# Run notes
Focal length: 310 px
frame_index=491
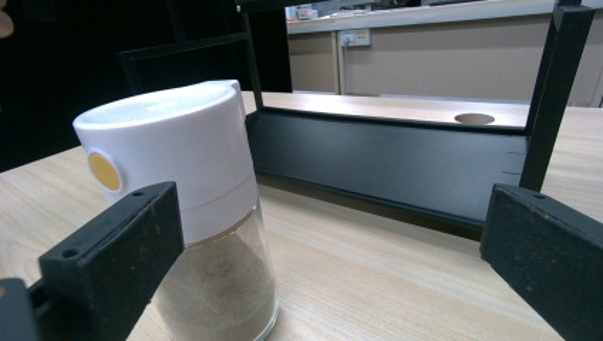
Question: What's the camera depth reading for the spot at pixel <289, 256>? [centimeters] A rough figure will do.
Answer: The camera is 22 centimeters from the spot at pixel <289, 256>.

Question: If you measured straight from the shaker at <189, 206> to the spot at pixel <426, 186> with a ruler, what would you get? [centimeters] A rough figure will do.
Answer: Straight line: 21 centimeters.

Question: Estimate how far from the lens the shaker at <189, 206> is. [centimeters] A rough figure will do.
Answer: Around 9 centimeters.

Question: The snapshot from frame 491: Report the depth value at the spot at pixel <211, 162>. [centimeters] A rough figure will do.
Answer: About 9 centimeters.

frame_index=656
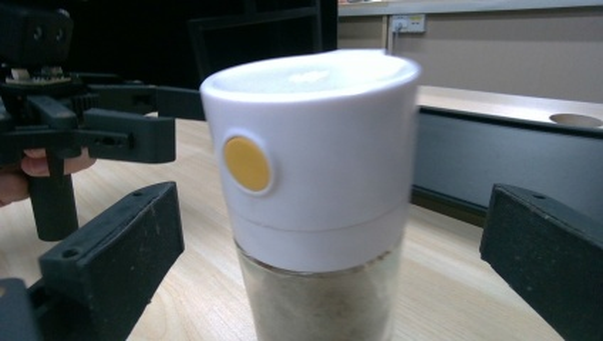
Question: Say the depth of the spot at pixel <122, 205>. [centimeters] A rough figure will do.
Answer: The camera is 7 centimeters from the spot at pixel <122, 205>.

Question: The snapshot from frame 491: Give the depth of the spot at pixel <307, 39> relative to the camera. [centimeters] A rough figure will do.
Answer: It's roughly 185 centimeters from the lens.

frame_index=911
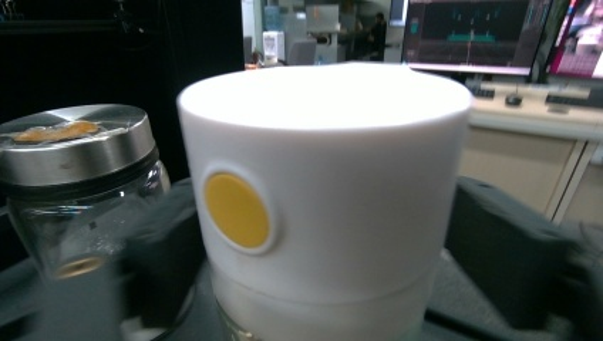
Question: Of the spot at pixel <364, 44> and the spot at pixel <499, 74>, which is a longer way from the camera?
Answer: The spot at pixel <364, 44>, by depth.

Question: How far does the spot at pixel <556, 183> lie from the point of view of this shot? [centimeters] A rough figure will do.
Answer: It's 127 centimeters away.

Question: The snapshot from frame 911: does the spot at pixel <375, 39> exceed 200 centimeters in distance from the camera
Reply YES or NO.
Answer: YES

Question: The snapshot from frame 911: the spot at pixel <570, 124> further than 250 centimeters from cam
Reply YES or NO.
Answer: NO

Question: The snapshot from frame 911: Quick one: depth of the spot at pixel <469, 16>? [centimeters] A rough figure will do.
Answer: Roughly 161 centimeters from the viewpoint.

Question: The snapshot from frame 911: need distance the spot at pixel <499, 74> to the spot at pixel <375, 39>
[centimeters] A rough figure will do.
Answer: My estimate is 370 centimeters.

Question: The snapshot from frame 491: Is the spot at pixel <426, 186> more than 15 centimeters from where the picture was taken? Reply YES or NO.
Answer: YES

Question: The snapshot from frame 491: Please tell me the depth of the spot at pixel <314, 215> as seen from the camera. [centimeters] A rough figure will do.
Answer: It's roughly 26 centimeters from the lens.

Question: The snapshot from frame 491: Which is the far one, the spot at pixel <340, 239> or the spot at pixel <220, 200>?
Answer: Probably the spot at pixel <340, 239>.

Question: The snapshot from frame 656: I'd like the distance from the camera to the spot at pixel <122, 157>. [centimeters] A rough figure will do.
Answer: The depth is 16 centimeters.

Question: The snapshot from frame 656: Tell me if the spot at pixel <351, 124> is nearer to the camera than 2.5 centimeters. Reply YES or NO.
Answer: NO

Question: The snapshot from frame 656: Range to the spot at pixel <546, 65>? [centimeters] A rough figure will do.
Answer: I'd estimate 133 centimeters.

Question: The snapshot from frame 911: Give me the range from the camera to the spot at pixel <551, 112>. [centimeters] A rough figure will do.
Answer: 123 centimeters or so.

